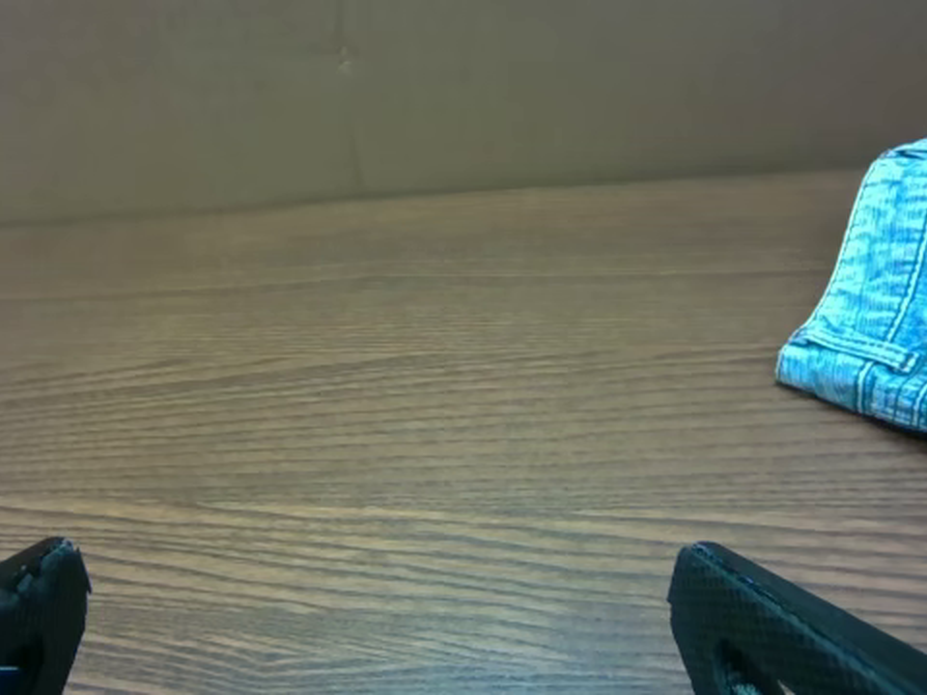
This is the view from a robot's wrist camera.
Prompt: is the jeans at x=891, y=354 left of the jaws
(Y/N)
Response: N

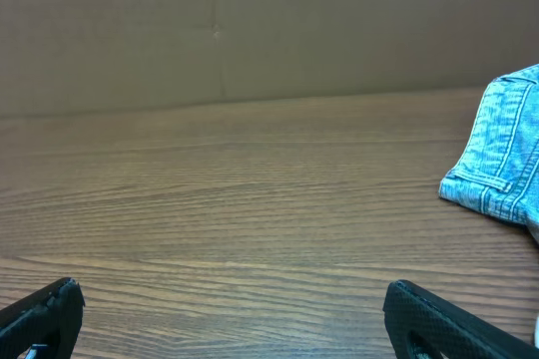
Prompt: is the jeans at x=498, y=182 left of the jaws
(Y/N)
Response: N

